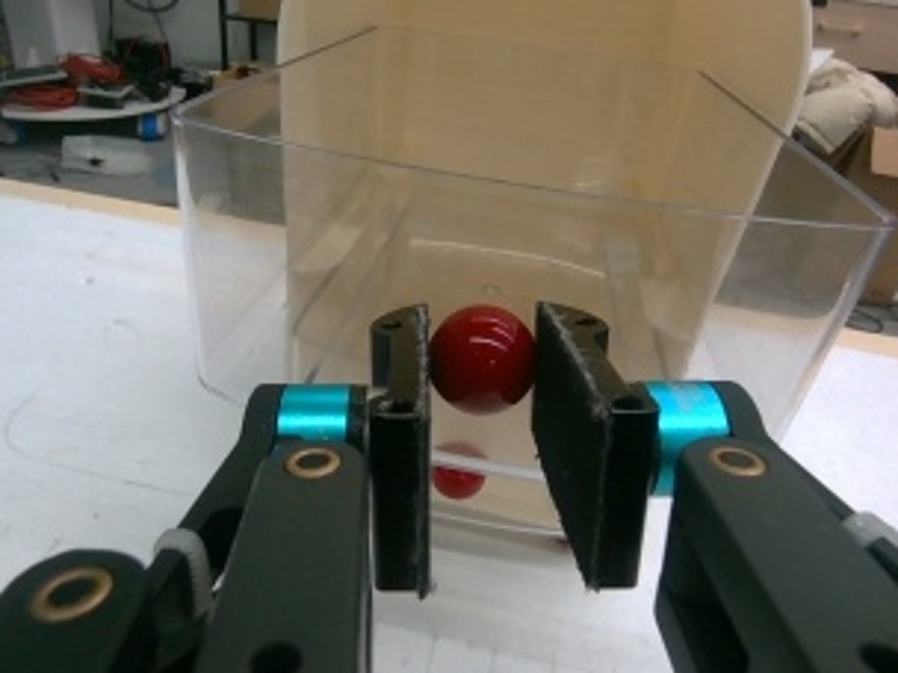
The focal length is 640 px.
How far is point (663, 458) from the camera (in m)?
0.079
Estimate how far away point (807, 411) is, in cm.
33.6
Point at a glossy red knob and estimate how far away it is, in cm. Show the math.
Location: (477, 355)
Edge pixels: (482, 305), (482, 414)
Size in the image = 414 - 305 = 109 px
Actual size: about 1.9 cm
Depth = focal length * actual size / size in the image = 640 * 1.9 / 109 = 11.2 cm
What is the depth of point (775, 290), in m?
0.099
